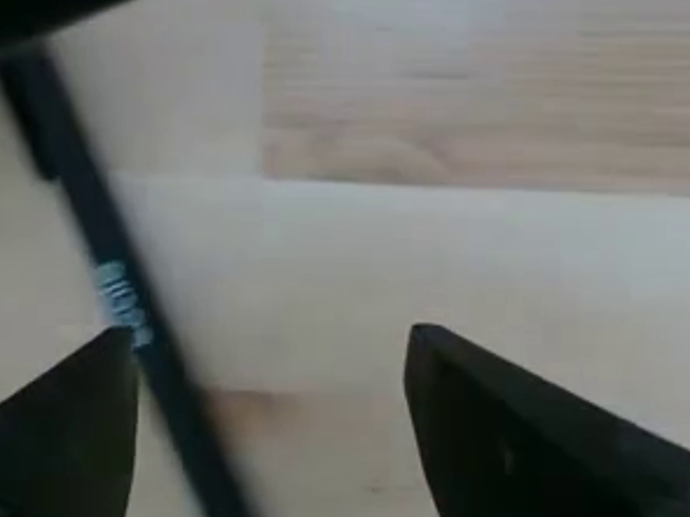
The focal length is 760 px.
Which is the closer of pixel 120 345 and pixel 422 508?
pixel 120 345

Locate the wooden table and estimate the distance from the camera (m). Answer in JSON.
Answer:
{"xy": [581, 106], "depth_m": 0.157}

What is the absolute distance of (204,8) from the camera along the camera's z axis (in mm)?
157

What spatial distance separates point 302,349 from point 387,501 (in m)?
0.036

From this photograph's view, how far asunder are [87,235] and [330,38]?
0.066 meters

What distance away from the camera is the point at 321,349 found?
0.531ft

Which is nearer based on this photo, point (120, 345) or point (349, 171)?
point (120, 345)

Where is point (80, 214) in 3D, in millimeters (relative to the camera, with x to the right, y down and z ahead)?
(-57, -10, 157)

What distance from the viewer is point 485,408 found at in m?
0.086

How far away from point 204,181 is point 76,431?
0.313 feet

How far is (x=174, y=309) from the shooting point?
162mm

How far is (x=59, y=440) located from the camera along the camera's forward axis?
68 mm

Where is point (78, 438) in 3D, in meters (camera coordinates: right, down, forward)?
(-0.026, 0.017, 0.070)

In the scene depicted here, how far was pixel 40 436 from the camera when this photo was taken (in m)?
0.068

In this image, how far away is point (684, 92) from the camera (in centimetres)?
15.7

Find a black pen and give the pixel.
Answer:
(136, 328)

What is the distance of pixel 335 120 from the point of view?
158 millimetres
